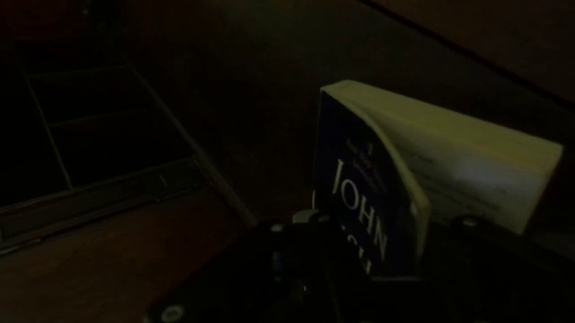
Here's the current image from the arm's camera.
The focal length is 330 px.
**What's the distance from my viewpoint to the pale pages located at column 471, row 130? Tell me briefly.**
It's roughly 4.8 inches from the lens.

**In this picture, how far from the camera is the point at column 28, row 286? Answer in a sentence.**
The camera is 10.3 inches from the point at column 28, row 286.

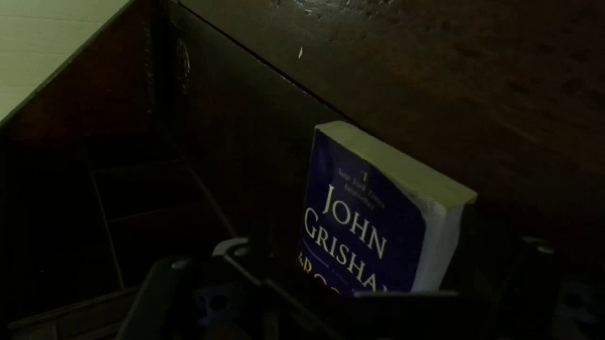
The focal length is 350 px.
**What's the distance from my viewpoint to the point at column 220, row 61? Tell me briefly.**
It's roughly 16.0 inches from the lens.

**In this picture, how far from the camera is the dark blue John Grisham cover located at column 359, row 212? Answer in a sentence.**
The camera is 7.6 inches from the dark blue John Grisham cover located at column 359, row 212.

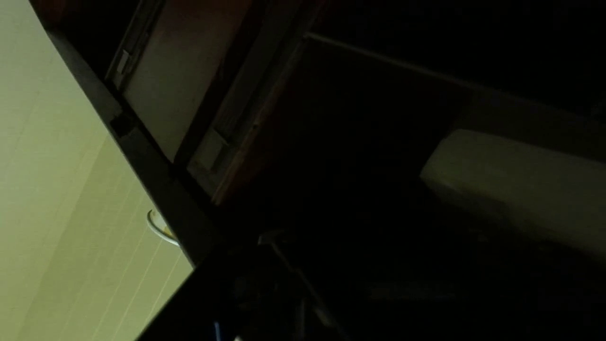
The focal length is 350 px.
**What's the distance from my viewpoint to the point at column 7, row 141? Tell me briefly.**
It's roughly 38.4 inches from the lens.

**In this picture, how far from the camera is the point at column 246, row 98? Answer in a sentence.**
The camera is 7.0 inches from the point at column 246, row 98.

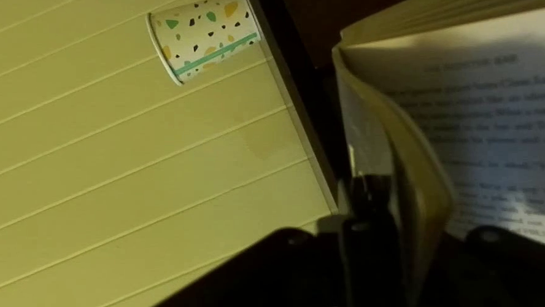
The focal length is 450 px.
**What's the distance from my viewpoint to the point at column 78, row 237? Tell me briefly.**
It's roughly 24.7 inches from the lens.

**In this picture, how far from the camera is the point at column 84, row 77? Answer in a sentence.**
The camera is 28.0 inches from the point at column 84, row 77.

